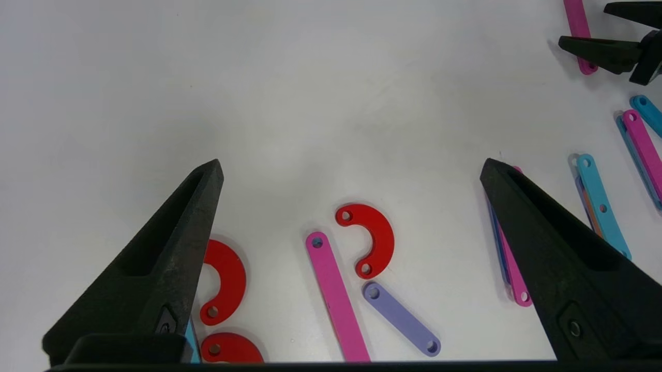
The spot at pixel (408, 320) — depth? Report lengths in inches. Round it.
12

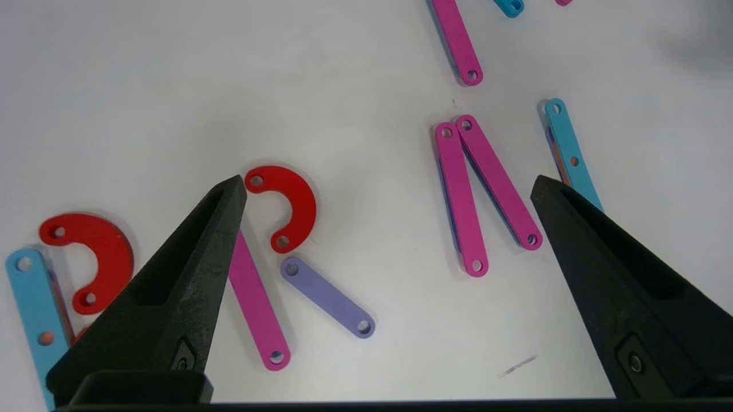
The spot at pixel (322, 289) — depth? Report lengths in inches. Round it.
11

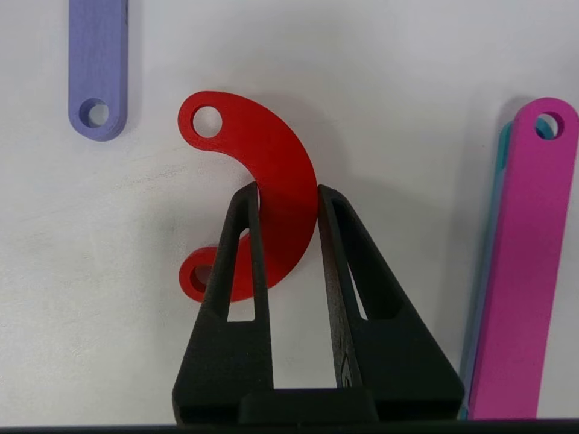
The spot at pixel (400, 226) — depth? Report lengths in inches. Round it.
5

